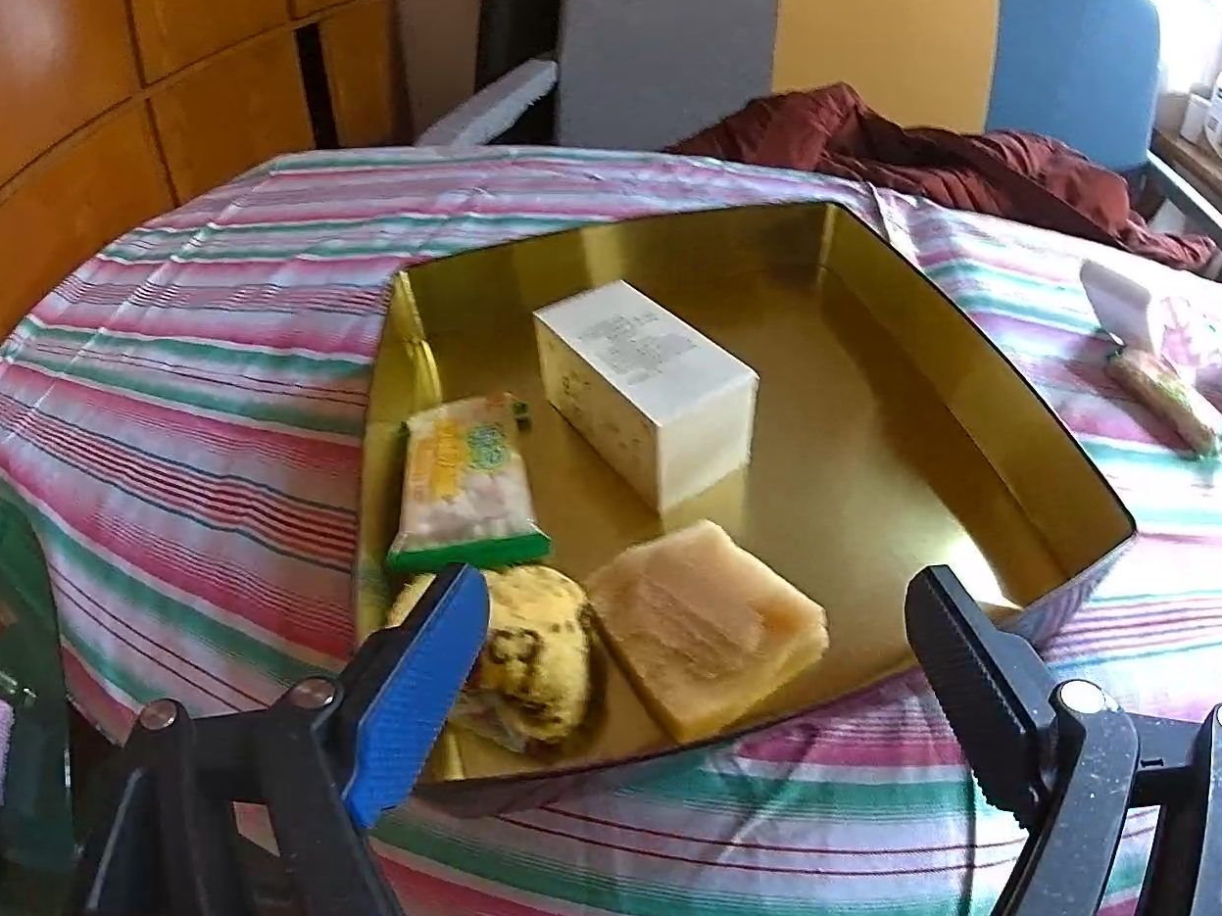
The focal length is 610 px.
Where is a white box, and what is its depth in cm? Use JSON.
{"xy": [649, 393], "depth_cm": 23.0}
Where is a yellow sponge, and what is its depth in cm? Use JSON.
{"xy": [709, 622], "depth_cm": 17.9}
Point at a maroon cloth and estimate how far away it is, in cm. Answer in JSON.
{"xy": [944, 167], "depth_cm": 59.8}
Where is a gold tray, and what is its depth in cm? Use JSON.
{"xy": [993, 393], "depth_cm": 26.6}
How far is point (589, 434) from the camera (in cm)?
27.5
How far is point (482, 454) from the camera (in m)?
0.24
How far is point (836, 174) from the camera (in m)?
0.60
